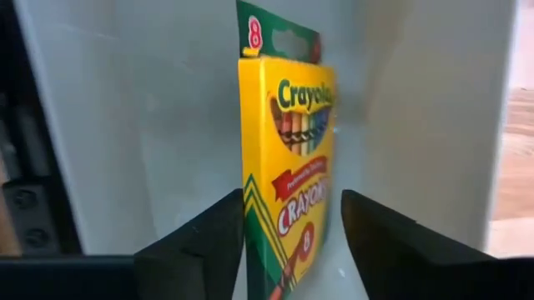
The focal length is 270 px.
To aim at the crayon box at (287,158), where should the TCP go, across and up or down? [meters] Tell me briefly.
Answer: Move the gripper 0.004 meters left and 0.020 meters up.
Guess how far the crayon box at (287,158) is from the lens. [meters] Tell me briefly.
Answer: It's 0.097 meters away.
